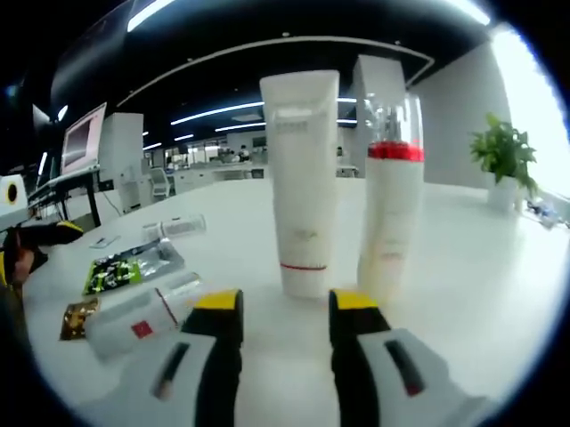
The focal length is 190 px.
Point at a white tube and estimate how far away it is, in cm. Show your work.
Location: (301, 182)
Opposite edges: (272, 185), (336, 185)
Size in the image = 336 - 272 = 64 px
Real size ~ 4.5 cm
Depth = focal length * real size / size in the image = 190 * 4.5 / 64 = 13.4 cm
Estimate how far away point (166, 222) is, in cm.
28.4
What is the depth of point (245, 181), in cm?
101.3
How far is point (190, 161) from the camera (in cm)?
459.5
